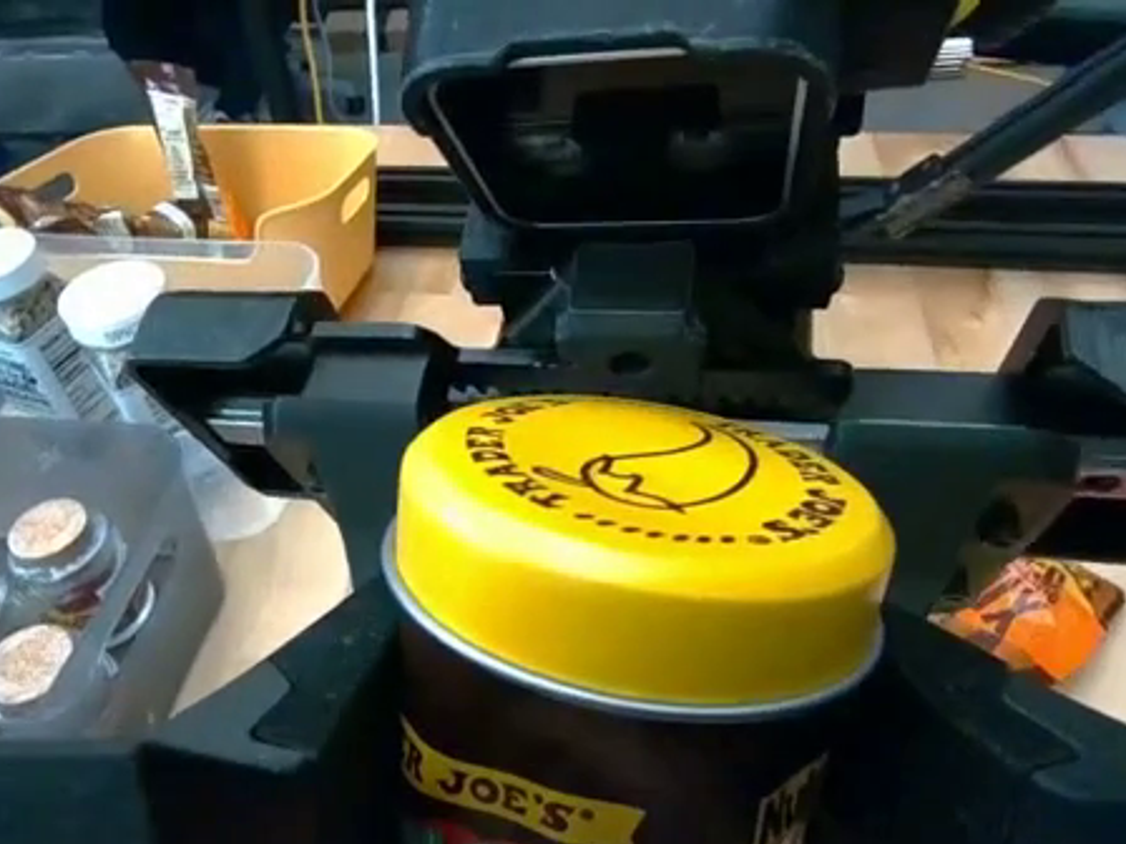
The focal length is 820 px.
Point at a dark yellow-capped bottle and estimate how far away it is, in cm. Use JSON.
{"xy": [639, 556], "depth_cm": 6.5}
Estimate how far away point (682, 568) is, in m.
0.065
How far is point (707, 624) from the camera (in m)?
0.064
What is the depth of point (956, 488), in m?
0.108
